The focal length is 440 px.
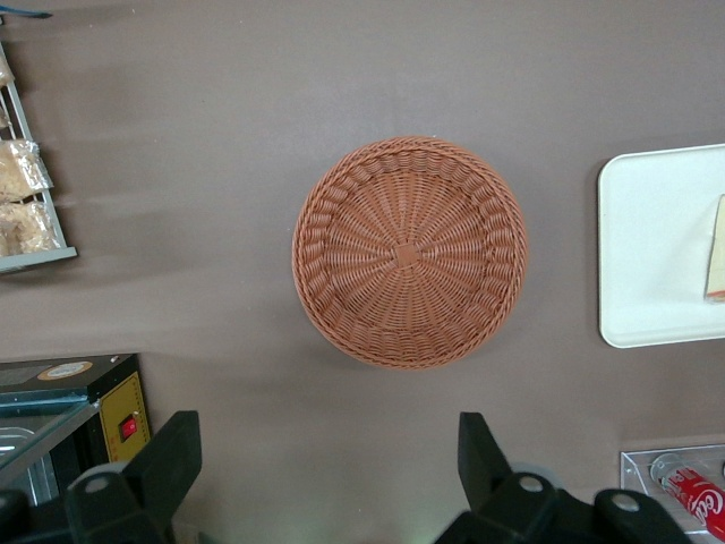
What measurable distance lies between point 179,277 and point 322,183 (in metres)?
0.250

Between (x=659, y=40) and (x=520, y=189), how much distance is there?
246 mm

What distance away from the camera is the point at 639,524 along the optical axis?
0.089m

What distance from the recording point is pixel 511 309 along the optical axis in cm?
55.8

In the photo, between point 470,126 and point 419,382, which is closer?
point 470,126

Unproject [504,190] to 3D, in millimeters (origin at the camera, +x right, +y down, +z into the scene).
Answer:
(167, -105, 528)

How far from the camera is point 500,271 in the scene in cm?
57.2

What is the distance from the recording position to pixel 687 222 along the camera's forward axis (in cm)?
59.0

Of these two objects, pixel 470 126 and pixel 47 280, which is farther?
pixel 47 280

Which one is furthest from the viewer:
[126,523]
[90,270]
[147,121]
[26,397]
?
[90,270]

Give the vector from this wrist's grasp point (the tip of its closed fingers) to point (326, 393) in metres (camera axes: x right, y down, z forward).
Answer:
(-0.044, 0.116, 0.477)

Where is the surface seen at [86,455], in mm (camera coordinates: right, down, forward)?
(-330, 210, 517)

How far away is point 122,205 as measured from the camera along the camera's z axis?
23.34 inches

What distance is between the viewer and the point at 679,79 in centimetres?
55.8

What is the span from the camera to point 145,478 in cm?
11.2

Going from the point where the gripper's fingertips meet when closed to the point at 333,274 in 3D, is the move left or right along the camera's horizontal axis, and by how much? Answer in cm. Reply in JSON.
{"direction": "left", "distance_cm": 3.1}

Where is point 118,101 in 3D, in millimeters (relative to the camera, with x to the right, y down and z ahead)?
(-322, -230, 568)

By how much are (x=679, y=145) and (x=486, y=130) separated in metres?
0.254

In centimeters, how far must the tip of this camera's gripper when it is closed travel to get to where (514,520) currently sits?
8.5

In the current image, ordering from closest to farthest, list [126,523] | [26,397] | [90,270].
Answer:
[126,523]
[26,397]
[90,270]

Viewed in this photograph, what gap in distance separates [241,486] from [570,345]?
1.748 ft

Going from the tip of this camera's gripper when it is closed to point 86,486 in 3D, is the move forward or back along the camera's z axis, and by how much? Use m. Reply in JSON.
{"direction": "back", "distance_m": 0.061}

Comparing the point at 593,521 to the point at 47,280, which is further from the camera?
the point at 47,280

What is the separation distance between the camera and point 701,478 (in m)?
0.609

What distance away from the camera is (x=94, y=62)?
1.838 feet

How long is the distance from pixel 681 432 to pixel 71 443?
81.9cm

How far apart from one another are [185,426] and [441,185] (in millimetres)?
492
